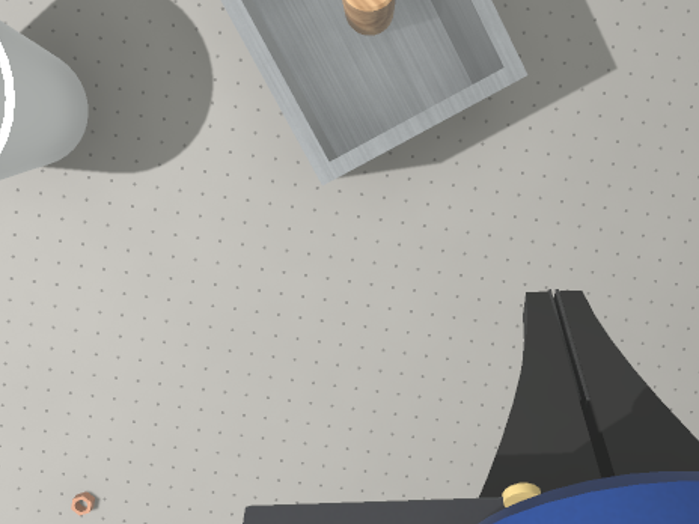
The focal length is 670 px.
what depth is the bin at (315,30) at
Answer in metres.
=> 0.317 metres
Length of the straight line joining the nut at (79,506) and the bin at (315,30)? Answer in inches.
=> 10.7 inches
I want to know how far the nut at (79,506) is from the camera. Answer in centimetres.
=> 36.0 centimetres
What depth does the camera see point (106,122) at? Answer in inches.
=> 13.0 inches
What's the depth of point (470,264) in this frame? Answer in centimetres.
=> 33.5 centimetres
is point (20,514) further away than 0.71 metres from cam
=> nope
